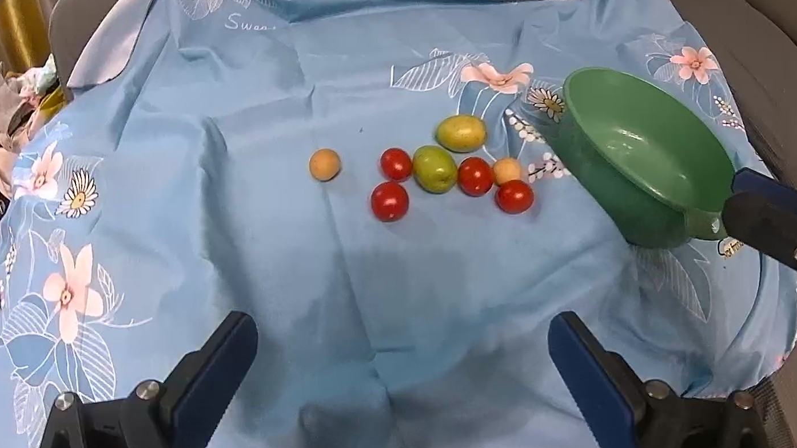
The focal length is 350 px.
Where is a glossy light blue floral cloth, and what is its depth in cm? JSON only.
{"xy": [404, 433], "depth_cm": 15.4}
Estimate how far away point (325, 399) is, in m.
0.155
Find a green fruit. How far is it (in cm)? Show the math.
Location: (433, 165)
Endpoints: (435, 146), (435, 192)
Apparent size = 192 - 146 = 46 px
Real size ≈ 3.8 cm
Depth = focal length * real size / apparent size = 350 * 3.8 / 46 = 28.9 cm
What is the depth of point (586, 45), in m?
0.550
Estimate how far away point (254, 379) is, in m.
0.176
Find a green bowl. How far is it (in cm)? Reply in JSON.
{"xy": [655, 168], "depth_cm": 32.8}
